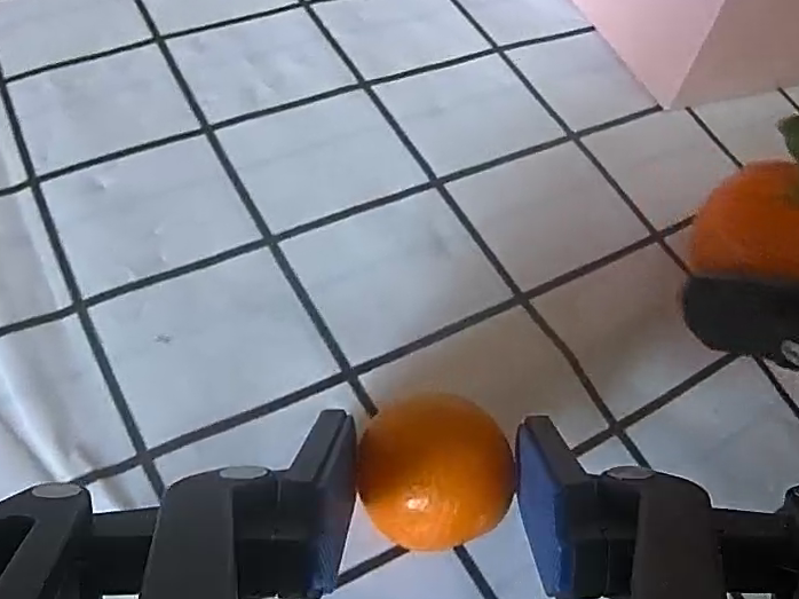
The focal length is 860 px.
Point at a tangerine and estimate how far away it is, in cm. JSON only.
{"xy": [436, 467], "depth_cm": 13.8}
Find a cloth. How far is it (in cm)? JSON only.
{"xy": [10, 85], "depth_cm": 21.0}
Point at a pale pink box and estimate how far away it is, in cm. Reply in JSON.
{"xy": [710, 8], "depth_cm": 22.8}
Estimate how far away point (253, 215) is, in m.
0.200
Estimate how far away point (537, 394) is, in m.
0.186
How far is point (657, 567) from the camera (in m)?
0.080
